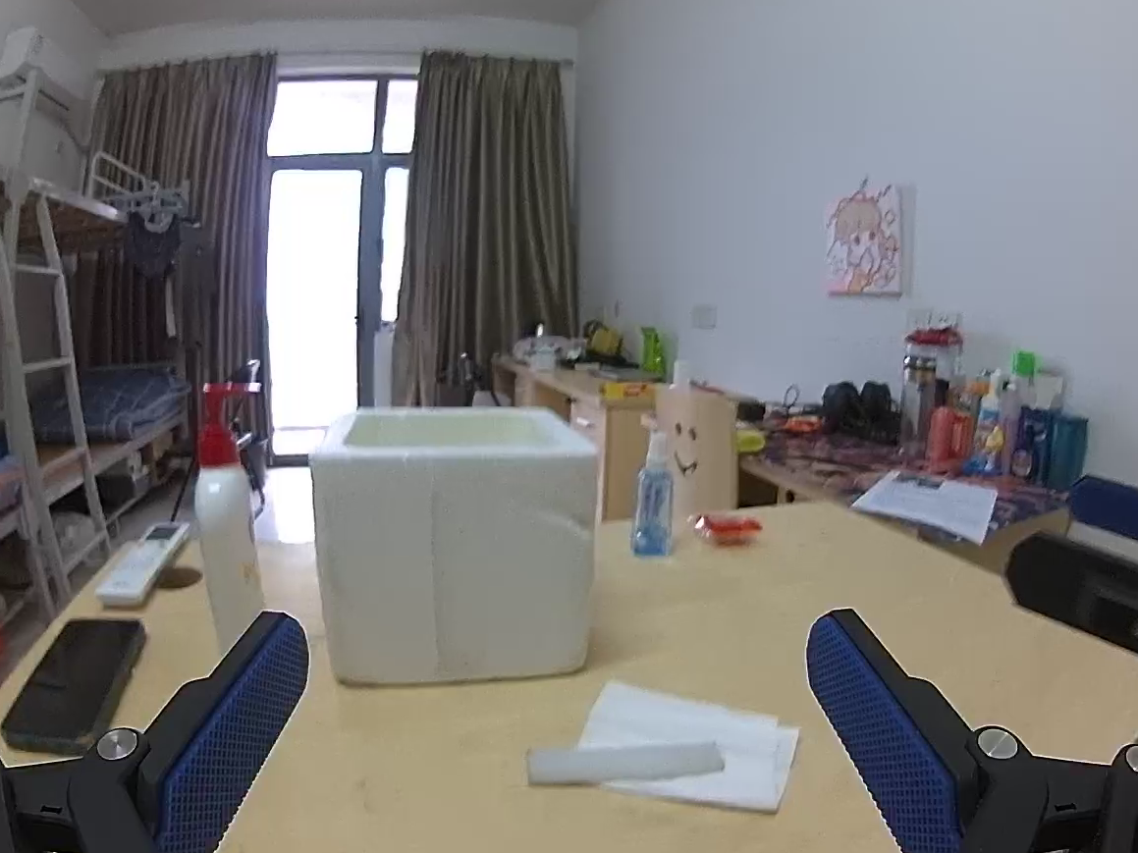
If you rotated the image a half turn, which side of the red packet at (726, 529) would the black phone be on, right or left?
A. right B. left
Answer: A.
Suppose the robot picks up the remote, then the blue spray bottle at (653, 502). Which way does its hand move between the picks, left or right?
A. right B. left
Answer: A.
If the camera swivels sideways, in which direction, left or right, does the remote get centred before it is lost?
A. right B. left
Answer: B.
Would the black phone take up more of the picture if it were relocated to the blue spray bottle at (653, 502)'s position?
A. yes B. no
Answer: B.
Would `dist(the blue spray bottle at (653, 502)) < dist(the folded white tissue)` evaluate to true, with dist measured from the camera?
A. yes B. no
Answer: B.
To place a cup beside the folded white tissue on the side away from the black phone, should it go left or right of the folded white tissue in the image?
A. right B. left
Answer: A.
